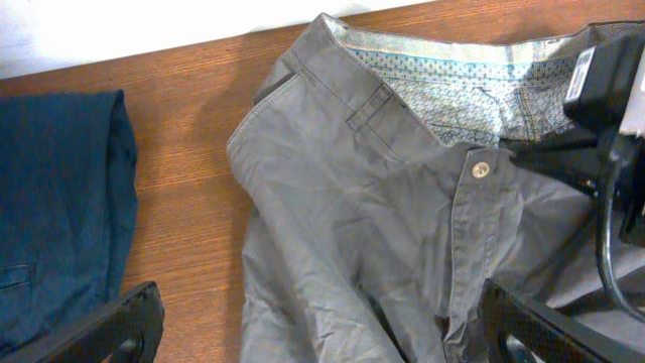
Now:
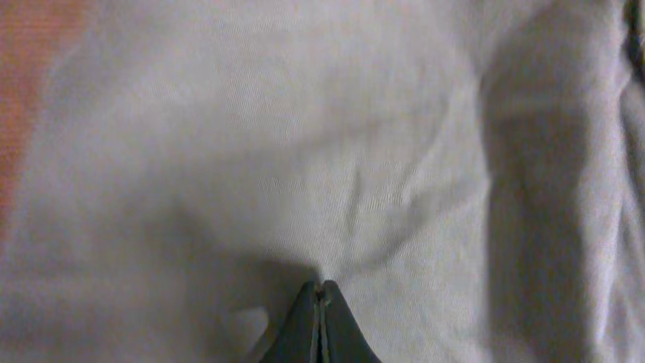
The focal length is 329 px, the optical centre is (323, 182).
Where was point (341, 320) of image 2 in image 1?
on the gripper
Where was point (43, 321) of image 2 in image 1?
[244, 209]
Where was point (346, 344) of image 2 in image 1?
on the gripper
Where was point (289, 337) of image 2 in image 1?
on the gripper
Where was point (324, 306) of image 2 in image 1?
on the gripper
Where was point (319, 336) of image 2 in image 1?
on the gripper
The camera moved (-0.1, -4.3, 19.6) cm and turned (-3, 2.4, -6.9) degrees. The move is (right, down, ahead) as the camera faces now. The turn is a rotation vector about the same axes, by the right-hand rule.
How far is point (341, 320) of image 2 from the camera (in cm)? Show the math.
Match in image 1: it moves with the camera, so can't triangulate
Depth by eye ≈ 6.9 cm
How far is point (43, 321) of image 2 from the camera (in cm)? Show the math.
Match in image 1: (244, 209)
Lens distortion: small
With the camera's turn undone = (244, 209) rotated by (3, -2.4, 6.9) degrees = (228, 181)
Shift in x = 228 - 43 = 185 px
Pixels from centre = 228 - 323 = -95 px
Depth = (focal length · move right - pixels from centre · move ahead) / shift = (329 · (-0.1) - (-95) · 19.6) / 185 = (-32.9 - (-1862)) / 185 = 1829.1 / 185 = 9.9 cm
